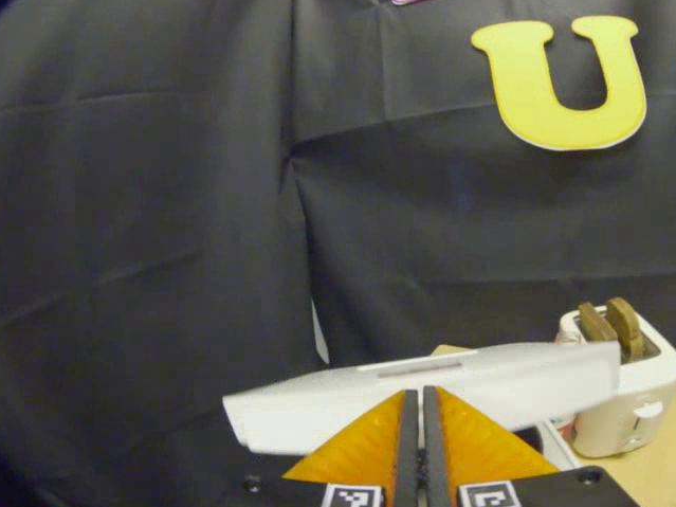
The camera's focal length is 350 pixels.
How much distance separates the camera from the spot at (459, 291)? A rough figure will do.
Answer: 69 cm.
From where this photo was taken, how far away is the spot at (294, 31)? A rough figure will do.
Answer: I'd say 84 cm.
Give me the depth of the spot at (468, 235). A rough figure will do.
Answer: Approximately 65 cm.
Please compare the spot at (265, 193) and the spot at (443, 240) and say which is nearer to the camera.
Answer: The spot at (443, 240), it seems.
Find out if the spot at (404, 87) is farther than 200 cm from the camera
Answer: No
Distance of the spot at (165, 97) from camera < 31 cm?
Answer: No
